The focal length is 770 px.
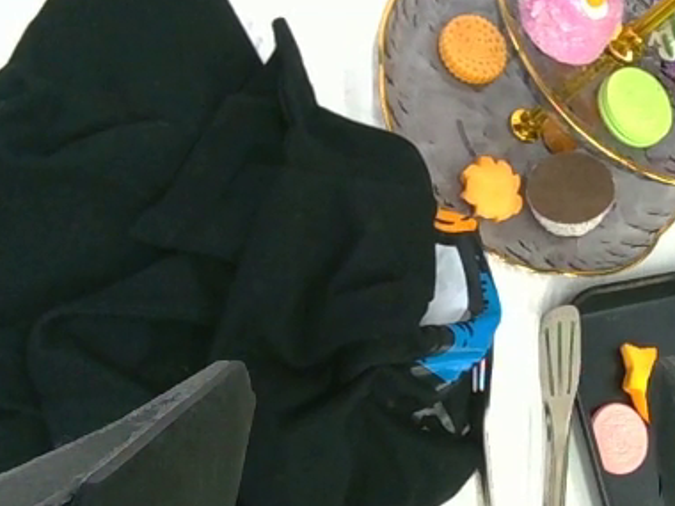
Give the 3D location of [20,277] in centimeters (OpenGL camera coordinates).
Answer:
(-13.6, -1.1, -35.9)

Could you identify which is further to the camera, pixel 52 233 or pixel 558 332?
pixel 558 332

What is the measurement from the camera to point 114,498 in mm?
92

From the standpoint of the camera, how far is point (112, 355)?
1.178 ft

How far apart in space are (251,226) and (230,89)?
105 mm

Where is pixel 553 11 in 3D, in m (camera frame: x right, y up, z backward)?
(0.109, 0.122, -0.379)

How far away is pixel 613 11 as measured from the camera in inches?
14.82

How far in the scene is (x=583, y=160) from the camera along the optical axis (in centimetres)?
47.8

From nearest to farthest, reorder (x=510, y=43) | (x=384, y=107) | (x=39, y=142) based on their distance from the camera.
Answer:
(x=510, y=43) < (x=39, y=142) < (x=384, y=107)

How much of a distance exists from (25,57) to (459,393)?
281mm

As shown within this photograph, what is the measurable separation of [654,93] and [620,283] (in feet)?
0.442

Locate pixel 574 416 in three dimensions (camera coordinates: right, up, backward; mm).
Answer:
(151, -104, -467)

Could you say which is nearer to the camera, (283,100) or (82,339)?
(82,339)

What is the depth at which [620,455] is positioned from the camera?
463mm

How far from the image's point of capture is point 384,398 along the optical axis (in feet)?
1.270

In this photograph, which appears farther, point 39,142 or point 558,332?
point 558,332

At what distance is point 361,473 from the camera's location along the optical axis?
373 mm

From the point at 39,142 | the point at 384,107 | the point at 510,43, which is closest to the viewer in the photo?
the point at 510,43

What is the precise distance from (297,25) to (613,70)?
0.196 meters

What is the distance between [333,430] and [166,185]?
15.3cm

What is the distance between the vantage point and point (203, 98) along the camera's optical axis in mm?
437

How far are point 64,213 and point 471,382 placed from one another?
0.728ft

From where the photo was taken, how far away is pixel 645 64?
1.369ft
